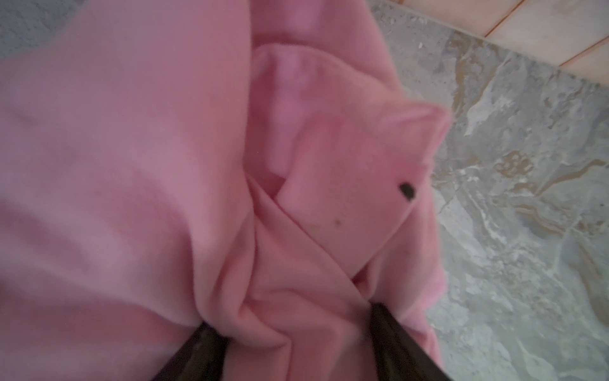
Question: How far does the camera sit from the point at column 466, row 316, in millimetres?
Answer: 123

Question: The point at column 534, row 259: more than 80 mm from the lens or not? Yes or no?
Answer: Yes

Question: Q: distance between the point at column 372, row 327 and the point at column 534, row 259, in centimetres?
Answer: 12.1

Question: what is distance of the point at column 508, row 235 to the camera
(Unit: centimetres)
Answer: 12.9

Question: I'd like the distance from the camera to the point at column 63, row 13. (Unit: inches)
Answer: 4.8

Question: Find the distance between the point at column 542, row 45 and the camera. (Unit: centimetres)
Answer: 15.2

